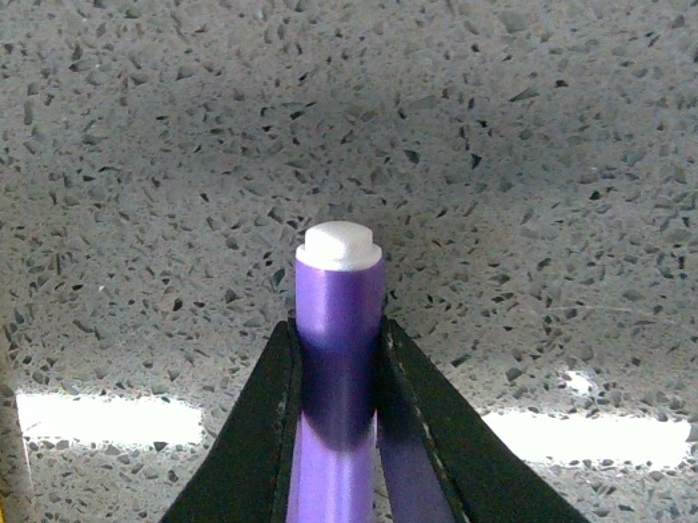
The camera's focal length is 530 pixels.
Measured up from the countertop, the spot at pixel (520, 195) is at 0 mm.
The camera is 100 mm above the countertop.
